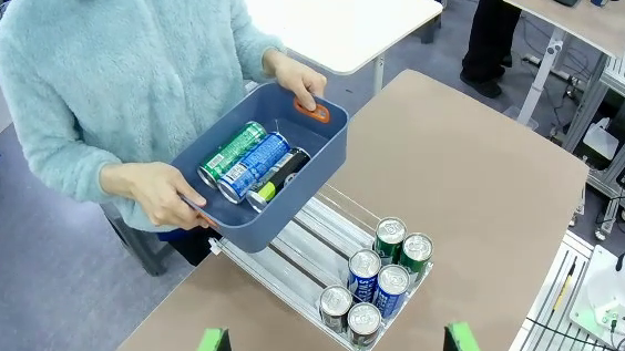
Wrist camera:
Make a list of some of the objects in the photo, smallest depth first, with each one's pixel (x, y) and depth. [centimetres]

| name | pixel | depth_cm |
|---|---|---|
| blue soda can | [392, 285] | 61.4 |
| blue soda can | [365, 266] | 63.2 |
| green soda can | [417, 250] | 64.4 |
| green soda can | [211, 171] | 64.6 |
| blue soda can | [254, 165] | 64.9 |
| green soda can | [390, 233] | 66.2 |

